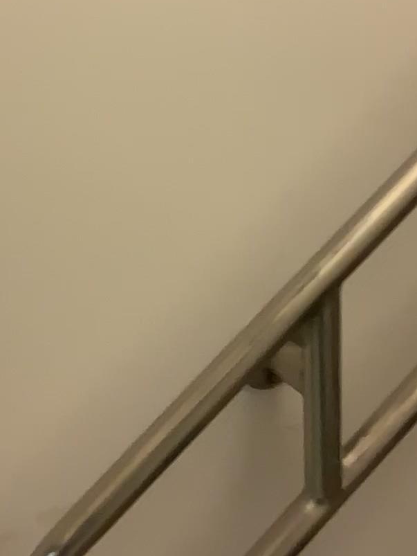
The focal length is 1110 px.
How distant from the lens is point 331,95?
3.25ft

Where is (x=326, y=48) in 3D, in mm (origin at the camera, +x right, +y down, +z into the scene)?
(104, -201, 968)

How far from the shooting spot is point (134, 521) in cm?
104

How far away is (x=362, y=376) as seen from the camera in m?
1.13

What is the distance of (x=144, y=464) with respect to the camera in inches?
35.9

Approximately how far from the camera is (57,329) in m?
0.93

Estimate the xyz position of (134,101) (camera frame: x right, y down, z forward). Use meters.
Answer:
(-0.06, -0.14, 0.89)

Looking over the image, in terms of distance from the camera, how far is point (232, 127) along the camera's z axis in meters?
0.95

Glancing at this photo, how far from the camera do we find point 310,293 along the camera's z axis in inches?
37.2

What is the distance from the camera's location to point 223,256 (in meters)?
0.99

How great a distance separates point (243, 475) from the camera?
109cm
